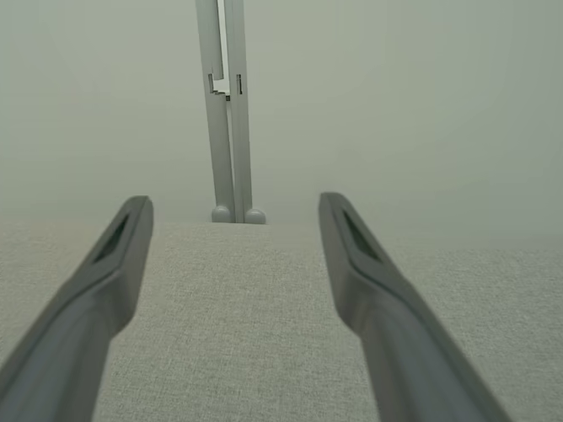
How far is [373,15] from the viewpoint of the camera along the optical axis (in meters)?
0.659

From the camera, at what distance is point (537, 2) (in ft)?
2.099

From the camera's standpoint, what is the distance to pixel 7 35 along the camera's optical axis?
0.706m

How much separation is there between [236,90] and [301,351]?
20.80 inches

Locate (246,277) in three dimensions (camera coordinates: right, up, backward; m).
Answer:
(-0.033, -0.062, -0.392)

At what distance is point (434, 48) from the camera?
2.219 ft

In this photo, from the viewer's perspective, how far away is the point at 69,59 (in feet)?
2.370

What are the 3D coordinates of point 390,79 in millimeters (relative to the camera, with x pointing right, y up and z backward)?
(179, 217, -702)

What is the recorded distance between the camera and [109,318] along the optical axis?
0.082 meters

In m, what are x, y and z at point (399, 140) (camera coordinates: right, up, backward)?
(0.202, 0.123, -0.746)

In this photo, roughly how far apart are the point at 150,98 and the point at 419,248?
54.6cm

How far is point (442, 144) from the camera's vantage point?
74.5 cm

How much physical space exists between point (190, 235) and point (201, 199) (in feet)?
1.209

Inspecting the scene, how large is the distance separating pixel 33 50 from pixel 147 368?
708mm

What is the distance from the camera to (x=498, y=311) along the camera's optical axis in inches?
14.22

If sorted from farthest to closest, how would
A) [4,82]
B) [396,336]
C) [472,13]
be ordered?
[4,82]
[472,13]
[396,336]

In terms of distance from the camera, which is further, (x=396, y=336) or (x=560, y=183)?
(x=560, y=183)

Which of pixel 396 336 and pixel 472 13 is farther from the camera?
pixel 472 13

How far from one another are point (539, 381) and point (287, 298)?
0.176 m

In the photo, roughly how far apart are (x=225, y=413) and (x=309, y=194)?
0.569m

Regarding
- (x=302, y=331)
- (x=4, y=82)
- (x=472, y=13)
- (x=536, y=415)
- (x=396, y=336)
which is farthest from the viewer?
(x=4, y=82)

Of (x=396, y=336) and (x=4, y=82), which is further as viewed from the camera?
(x=4, y=82)

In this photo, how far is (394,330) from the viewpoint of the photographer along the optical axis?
7.6 cm
